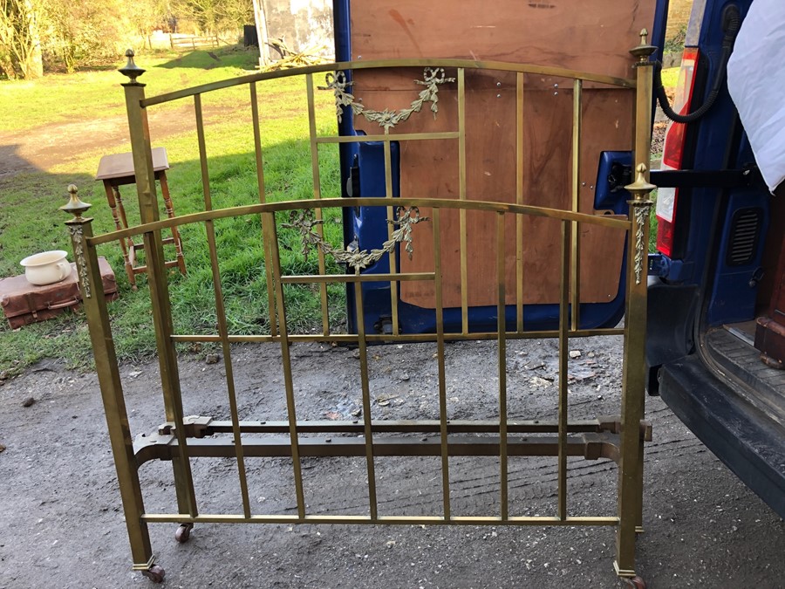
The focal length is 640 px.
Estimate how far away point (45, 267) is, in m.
4.336
